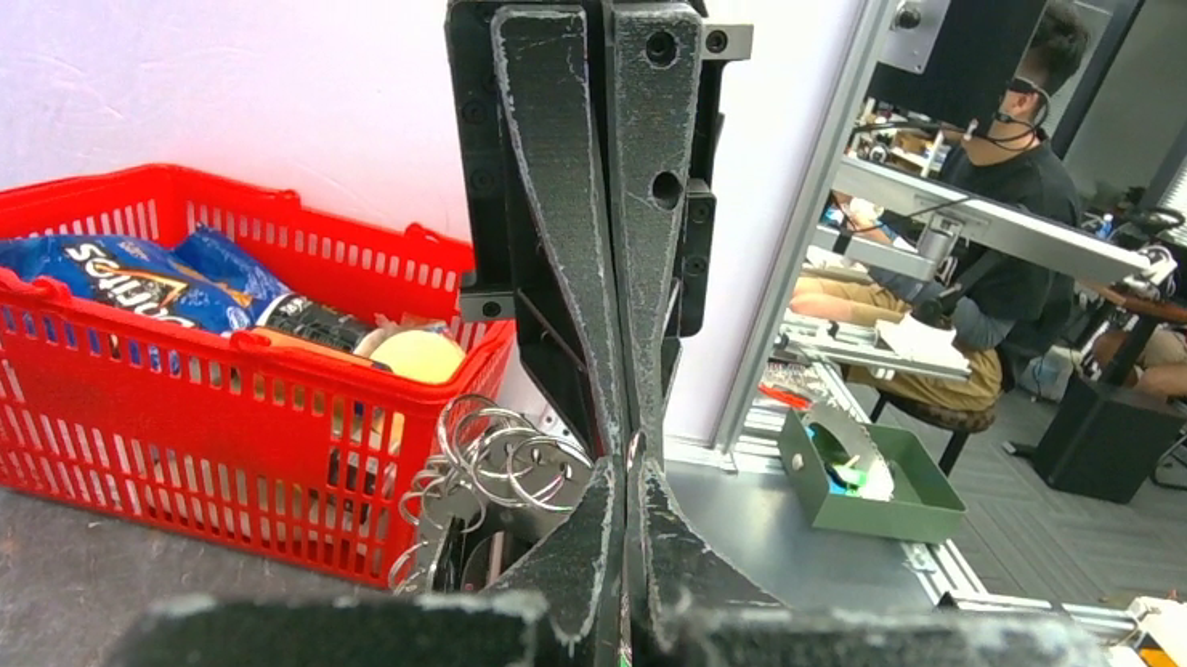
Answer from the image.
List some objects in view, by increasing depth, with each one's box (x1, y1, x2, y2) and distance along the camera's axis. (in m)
- blue snack bag: [173, 224, 290, 321]; 0.740 m
- black monitor: [868, 0, 1047, 128]; 0.850 m
- green plastic tray: [778, 410, 966, 544]; 0.857 m
- black stool: [869, 391, 996, 476]; 1.676 m
- black box: [1033, 378, 1187, 503]; 2.866 m

